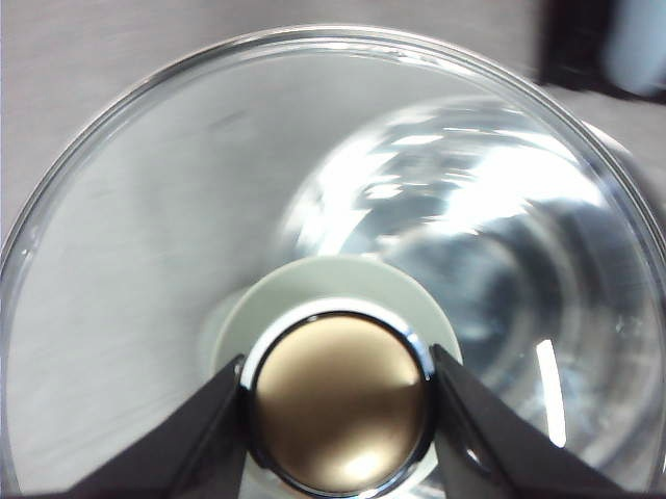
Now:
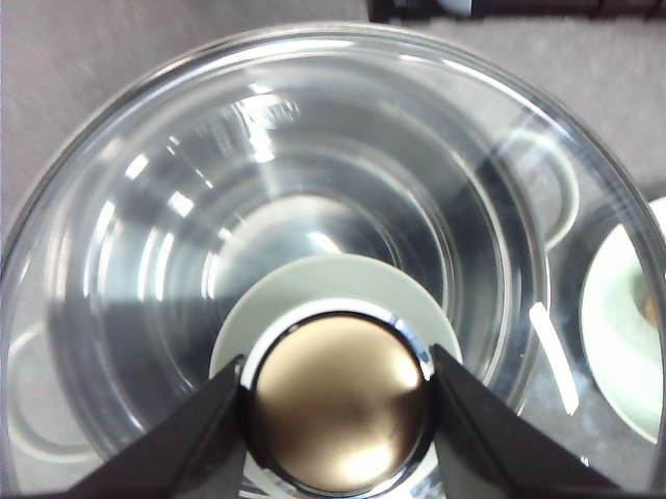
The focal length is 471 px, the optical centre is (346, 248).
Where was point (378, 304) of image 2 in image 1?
moved
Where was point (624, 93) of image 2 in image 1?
out of view
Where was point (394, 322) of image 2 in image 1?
moved
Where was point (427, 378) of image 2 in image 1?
moved
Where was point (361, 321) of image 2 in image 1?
moved
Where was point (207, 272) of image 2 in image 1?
hidden
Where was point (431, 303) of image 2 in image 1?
moved
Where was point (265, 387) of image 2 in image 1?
moved
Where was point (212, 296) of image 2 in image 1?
hidden
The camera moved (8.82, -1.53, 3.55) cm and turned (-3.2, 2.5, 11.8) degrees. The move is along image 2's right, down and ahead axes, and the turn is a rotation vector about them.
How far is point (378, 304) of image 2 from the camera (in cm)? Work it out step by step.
In image 1: it moved, so can't triangulate
Estimated depth ≈ 11.1 cm
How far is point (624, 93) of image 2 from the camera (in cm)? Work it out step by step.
In image 1: out of view, so can't triangulate
Estimated depth ≈ 40.6 cm
